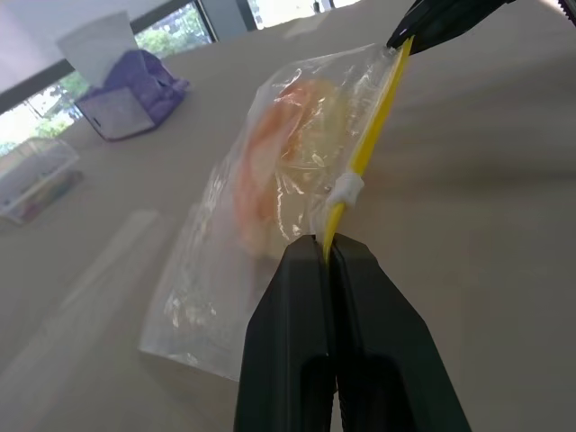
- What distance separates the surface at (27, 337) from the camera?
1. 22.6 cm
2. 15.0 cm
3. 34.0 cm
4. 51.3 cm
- 1. 22.6 cm
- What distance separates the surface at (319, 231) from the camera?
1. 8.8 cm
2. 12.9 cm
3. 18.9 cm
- 1. 8.8 cm
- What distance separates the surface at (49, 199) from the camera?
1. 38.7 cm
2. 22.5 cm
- 1. 38.7 cm
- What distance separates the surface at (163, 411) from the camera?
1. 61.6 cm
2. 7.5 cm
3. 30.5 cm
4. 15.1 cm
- 4. 15.1 cm
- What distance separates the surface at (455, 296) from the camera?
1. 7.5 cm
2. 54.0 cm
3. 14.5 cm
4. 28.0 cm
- 3. 14.5 cm
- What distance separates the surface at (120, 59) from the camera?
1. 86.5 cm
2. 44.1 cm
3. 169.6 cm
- 2. 44.1 cm
